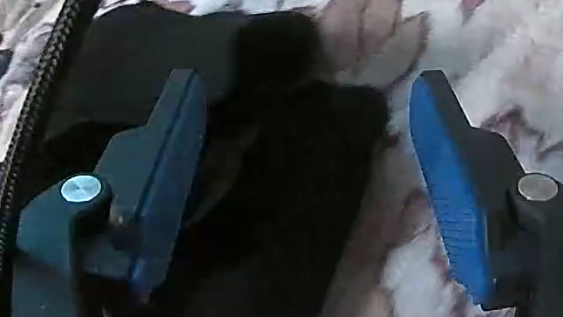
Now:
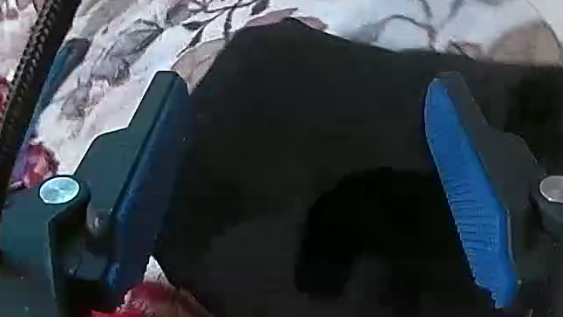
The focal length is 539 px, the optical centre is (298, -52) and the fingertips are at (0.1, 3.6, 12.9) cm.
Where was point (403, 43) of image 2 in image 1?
[256, 14]
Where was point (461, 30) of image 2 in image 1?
out of view
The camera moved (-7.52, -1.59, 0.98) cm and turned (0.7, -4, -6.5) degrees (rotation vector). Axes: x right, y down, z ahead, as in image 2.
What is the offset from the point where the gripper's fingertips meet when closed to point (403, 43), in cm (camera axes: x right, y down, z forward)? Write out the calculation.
Match in image 1: (256, 14)
Lens distortion: small
Without the rotation = (256, 14) rotated by (-0.7, 4, 6.5) degrees = (286, 17)
Shift in x = 286 - 403 = -117 px
Pixels from centre = 286 - 298 = -12 px
Depth = (focal length * move right - pixels from centre * move ahead) / shift = (539 * (-7.52) - (-12) * 0.98) / (-117) = (-4053.28 - (-11.76)) / (-117) = -4041.52 / (-117) = 34.5 cm
Right of the camera = (x - centre x) * depth / focal length = (403 - 298) * 34.5 / 539 = 6.7 cm
Down from the camera = (y - centre y) * depth / focal length = (43 - (-52)) * 34.5 / 539 = 6.1 cm
From the fingertips = (right, down, depth) - fingertips = (6.7, 6.1, 34.5) - (0.1, 3.6, 12.9) = (6.6, 2.5, 21.6) cm
Would closing now pinch that exact spot? no
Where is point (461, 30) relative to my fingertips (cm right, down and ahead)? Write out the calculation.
Match in image 1: out of view, so can't triangulate
Depth by eye ≈ 31.2 cm
Right of the camera ≈ 9.8 cm
Down from the camera ≈ 4.9 cm
From the fingertips = (right, down, depth) - fingertips = (9.8, 4.9, 31.2) - (0.1, 3.6, 12.9) = (9.7, 1.3, 18.3) cm
Would closing now pinch that exact spot? no
